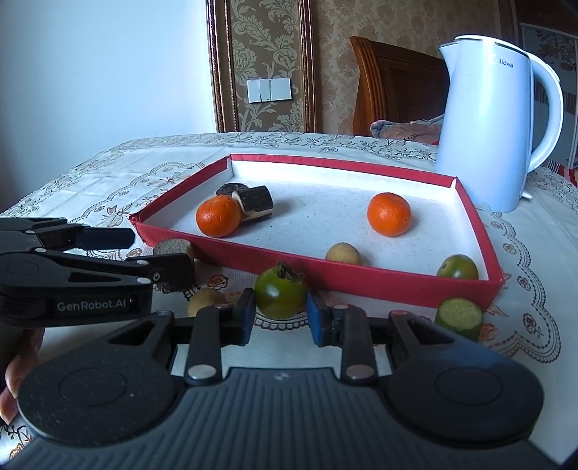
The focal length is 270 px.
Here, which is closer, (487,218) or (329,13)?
(487,218)

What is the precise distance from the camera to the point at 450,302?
0.465 feet

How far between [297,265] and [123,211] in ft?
0.885

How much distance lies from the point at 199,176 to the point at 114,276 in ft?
0.796

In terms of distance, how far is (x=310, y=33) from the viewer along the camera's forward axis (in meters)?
0.879

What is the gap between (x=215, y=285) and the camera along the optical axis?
0.205 m

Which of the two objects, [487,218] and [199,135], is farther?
[199,135]

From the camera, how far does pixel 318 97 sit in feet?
3.537

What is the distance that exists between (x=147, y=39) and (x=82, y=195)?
72.8cm

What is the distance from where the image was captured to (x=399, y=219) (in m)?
0.223

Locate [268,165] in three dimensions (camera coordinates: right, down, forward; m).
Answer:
(-0.018, -0.087, 0.366)

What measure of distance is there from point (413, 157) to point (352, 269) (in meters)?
0.389

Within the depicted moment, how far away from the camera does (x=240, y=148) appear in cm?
52.9

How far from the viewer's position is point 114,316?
0.098 metres

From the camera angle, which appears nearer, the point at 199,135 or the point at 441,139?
the point at 441,139

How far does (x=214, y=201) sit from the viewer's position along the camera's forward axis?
0.253m

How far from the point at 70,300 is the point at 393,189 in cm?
33.3

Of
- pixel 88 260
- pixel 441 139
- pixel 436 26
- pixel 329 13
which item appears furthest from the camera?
pixel 436 26

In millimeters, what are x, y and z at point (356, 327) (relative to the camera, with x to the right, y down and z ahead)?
(24, 31, 80)

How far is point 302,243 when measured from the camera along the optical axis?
0.245 meters

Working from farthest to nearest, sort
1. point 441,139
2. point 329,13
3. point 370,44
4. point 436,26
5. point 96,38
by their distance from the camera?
point 436,26 > point 370,44 > point 329,13 > point 96,38 > point 441,139

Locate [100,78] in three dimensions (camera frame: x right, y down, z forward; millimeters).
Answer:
(-709, -587, 757)

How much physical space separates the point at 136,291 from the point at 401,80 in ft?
4.580
